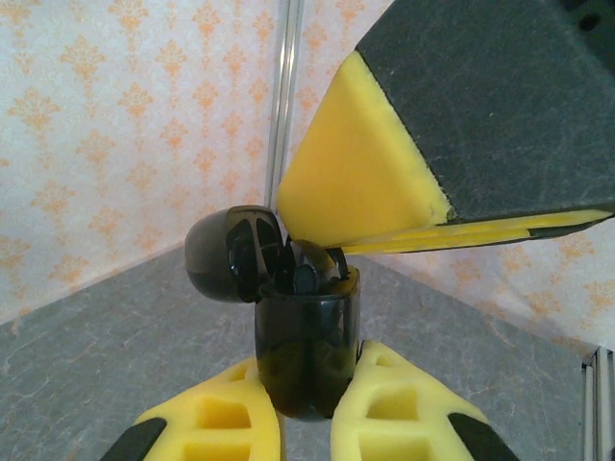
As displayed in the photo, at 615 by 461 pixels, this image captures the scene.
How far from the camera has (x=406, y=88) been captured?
0.064 metres

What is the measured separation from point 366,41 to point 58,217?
0.620 m

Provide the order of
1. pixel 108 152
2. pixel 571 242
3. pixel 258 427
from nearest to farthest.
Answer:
pixel 258 427
pixel 108 152
pixel 571 242

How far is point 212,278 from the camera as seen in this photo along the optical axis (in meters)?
0.072

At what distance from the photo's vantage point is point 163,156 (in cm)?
67.1

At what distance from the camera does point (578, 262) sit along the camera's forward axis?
63.0 cm

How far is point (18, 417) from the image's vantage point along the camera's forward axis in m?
0.421

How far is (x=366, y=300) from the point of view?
684 mm

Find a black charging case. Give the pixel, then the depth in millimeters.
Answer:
(307, 331), 67 millimeters

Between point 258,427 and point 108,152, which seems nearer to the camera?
point 258,427

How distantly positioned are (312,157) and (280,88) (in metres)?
0.815

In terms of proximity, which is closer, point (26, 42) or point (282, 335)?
point (282, 335)

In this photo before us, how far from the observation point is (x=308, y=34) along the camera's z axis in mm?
776

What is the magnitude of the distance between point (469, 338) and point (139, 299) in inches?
21.62

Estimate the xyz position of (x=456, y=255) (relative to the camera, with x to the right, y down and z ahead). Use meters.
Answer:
(0.307, 0.049, 0.750)

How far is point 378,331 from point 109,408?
39.5cm

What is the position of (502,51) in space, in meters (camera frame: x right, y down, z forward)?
(0.033, -0.030, 0.061)

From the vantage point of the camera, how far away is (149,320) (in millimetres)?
574
